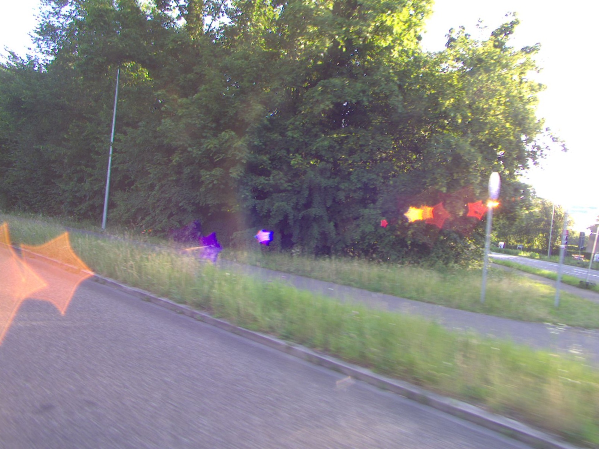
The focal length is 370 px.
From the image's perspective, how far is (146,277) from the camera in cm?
732

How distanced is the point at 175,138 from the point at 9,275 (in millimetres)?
8114

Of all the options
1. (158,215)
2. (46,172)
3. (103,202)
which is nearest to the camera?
(158,215)

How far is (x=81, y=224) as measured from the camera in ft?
71.1

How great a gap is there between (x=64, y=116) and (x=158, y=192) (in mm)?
13332

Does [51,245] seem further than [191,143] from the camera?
No

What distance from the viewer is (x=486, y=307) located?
7797mm

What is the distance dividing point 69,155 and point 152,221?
7.76 metres

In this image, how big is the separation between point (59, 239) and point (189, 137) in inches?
289

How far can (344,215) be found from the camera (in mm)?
14877

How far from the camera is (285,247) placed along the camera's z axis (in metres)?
15.3

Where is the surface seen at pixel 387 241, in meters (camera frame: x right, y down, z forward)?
(3.29, 0.60, 13.52)

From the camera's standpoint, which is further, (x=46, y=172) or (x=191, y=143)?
(x=46, y=172)

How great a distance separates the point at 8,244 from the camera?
1160 centimetres

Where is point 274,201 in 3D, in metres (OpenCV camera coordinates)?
(-0.92, -0.82, 14.18)

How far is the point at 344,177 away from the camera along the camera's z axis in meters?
15.9

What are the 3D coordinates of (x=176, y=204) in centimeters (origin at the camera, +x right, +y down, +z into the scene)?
(-537, -86, 1666)

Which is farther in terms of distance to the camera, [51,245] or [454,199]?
[454,199]

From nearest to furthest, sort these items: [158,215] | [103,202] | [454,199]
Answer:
[454,199] < [158,215] < [103,202]

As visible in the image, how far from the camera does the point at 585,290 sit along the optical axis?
16.1 meters

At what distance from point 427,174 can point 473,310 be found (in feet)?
22.1

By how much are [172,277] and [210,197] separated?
9.32 m

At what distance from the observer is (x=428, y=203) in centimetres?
1335
